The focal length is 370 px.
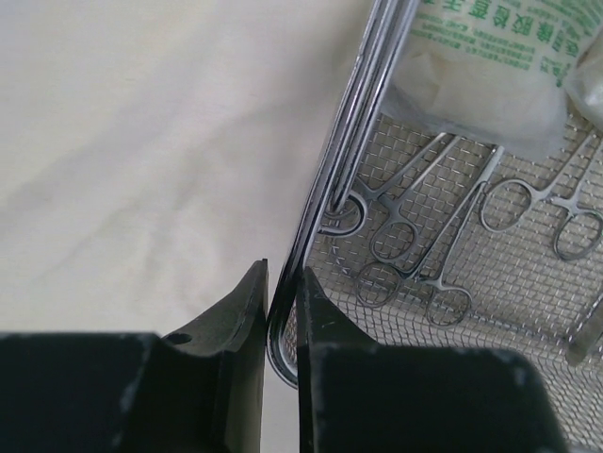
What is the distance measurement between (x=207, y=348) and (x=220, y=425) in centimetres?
1.4

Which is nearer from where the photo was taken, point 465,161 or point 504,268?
point 465,161

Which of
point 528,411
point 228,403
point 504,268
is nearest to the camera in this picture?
point 528,411

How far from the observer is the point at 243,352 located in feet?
0.253

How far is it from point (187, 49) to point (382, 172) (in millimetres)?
108

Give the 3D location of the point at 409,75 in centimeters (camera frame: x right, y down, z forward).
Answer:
(4.6, -6.5, 15.5)

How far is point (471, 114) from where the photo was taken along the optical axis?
0.158 meters

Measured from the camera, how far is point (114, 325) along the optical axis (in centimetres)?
21.8

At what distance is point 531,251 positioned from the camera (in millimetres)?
206

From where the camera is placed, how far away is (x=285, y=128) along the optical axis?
0.174m

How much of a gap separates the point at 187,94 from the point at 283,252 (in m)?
0.090

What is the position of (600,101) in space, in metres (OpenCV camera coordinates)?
(0.133, -0.056, 0.161)

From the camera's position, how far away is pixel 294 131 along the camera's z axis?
175 mm

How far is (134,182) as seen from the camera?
0.607 feet

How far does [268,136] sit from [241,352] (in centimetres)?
12.2

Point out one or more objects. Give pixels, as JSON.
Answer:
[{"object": "wire-mesh tray", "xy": [325, 179]}]

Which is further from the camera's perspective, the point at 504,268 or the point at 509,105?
the point at 504,268

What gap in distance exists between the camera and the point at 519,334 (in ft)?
0.736
